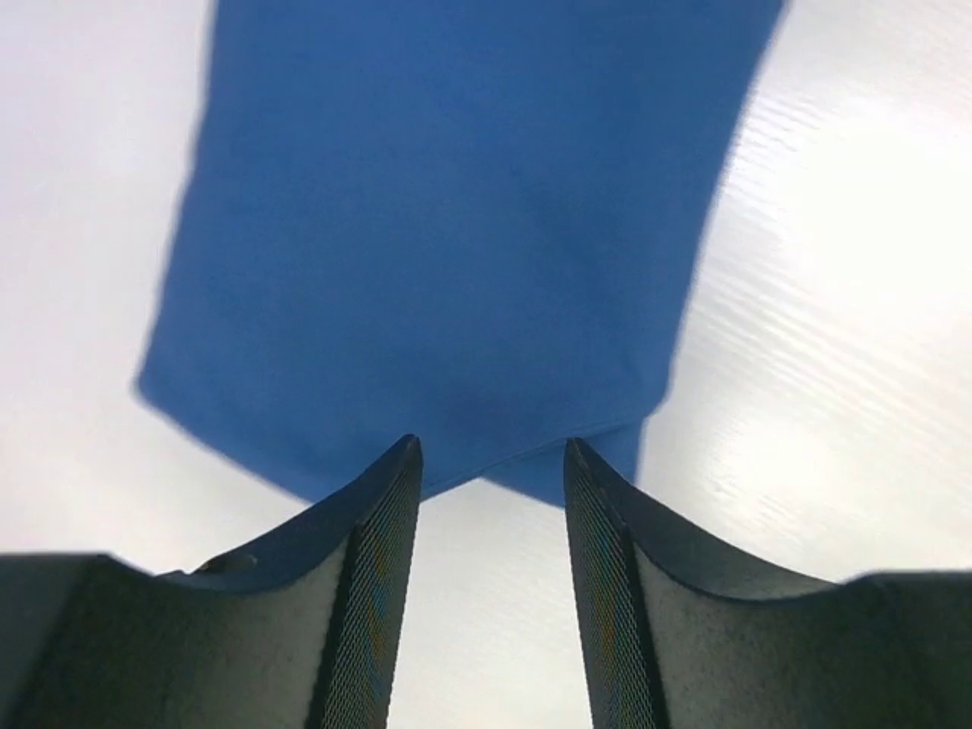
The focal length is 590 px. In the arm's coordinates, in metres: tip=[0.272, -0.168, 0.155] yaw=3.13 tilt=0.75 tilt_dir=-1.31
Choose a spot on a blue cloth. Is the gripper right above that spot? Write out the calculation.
Blue cloth: at (447, 201)
Where the gripper would land: (541, 397)
Error right in the picture ≈ -0.035 m
Error up in the picture ≈ 0.071 m
Picture right, in the arm's axes = (cos(yaw), sin(yaw)) = (cos(3.13), sin(3.13)) = (-1.000, 0.012)
Picture up, in the arm's axes = (-sin(yaw), cos(yaw)) = (-0.012, -1.000)
Move = error right · picture right + error up · picture up = -0.035 · (-1.000, 0.012) + 0.071 · (-0.012, -1.000) = (0.034, -0.071) m
Goal = tip + move = (0.272, -0.168) + (0.034, -0.071) = (0.306, -0.239) m
Distance to move = √(0.034² + (-0.071)²) = 0.079 m
Lined up (within 0.02 m)? 0.079 ≥ 0.02, so no
